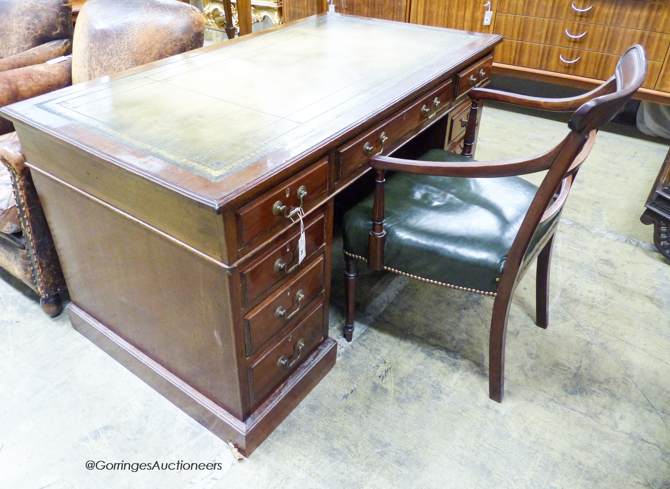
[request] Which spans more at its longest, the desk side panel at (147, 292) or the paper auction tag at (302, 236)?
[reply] desk side panel
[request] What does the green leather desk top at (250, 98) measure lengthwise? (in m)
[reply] 1.39
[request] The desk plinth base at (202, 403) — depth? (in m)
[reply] 2.22
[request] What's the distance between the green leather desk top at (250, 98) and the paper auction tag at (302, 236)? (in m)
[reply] 0.46
